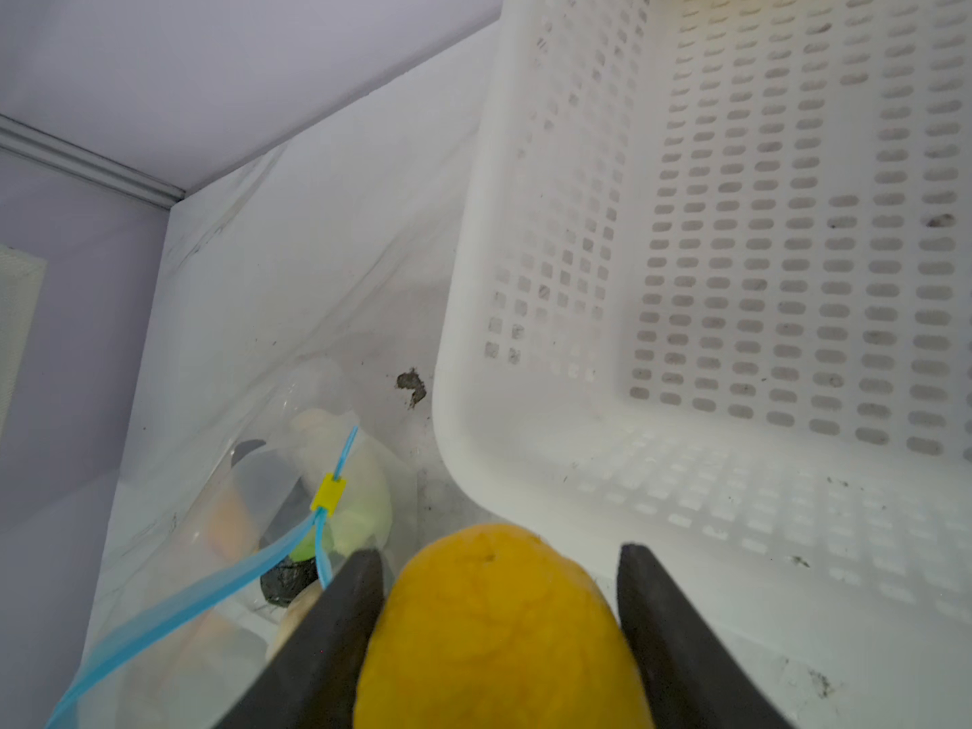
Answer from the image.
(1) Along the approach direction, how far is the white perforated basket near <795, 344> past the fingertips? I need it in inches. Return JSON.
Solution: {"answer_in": 4.5}
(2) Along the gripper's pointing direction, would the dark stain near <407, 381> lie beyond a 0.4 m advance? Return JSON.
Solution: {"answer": false}
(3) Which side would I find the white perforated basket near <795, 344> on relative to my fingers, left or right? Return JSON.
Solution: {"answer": "right"}
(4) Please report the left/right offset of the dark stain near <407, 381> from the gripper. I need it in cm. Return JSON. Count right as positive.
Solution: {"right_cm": -6.4}
